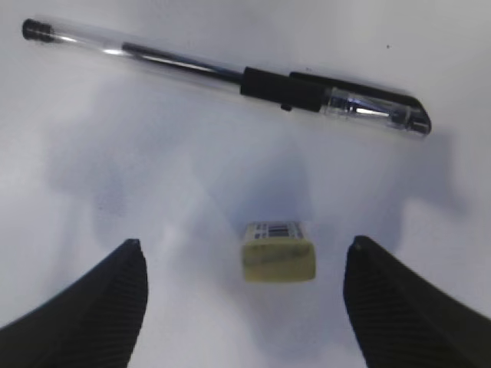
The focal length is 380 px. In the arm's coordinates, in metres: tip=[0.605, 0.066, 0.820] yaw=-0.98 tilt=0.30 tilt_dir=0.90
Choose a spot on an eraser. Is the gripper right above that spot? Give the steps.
Eraser: pixel (280, 251)
Going straight down, the gripper lands at: (243, 249)
Error right in the picture ≈ 0.011 m
Error up in the picture ≈ 0.002 m
Picture right, in the arm's axes = (cos(yaw), sin(yaw)) = (cos(-0.98), sin(-0.98)) = (0.557, -0.830)
Picture up, in the arm's axes = (-sin(yaw), cos(yaw)) = (0.830, 0.557)
Move = error right × picture right + error up × picture up = 0.011 × (0.557, -0.830) + 0.002 × (0.830, 0.557) = (0.008, -0.008) m
New position = tip + move = (0.605, 0.066) + (0.008, -0.008) = (0.613, 0.058) m
Length of the move = √(0.008² + (-0.008)²) = 0.011 m
Lined up (within 0.02 m)? 0.011 < 0.02, so yes
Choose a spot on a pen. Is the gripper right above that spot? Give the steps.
Pen: pixel (231, 74)
Going straight down, the gripper lands at: (243, 249)
Error right in the picture ≈ -0.007 m
Error up in the picture ≈ 0.058 m
Picture right, in the arm's axes = (cos(yaw), sin(yaw)) = (cos(-0.98), sin(-0.98)) = (0.557, -0.830)
Picture up, in the arm's axes = (-sin(yaw), cos(yaw)) = (0.830, 0.557)
Move = error right × picture right + error up × picture up = -0.007 × (0.557, -0.830) + 0.058 × (0.830, 0.557) = (0.044, 0.038) m
New position = tip + move = (0.605, 0.066) + (0.044, 0.038) = (0.649, 0.104) m
Length of the move = √(0.044² + 0.038²) = 0.058 m
Lined up (within 0.02 m)? 0.058 ≥ 0.02, so no
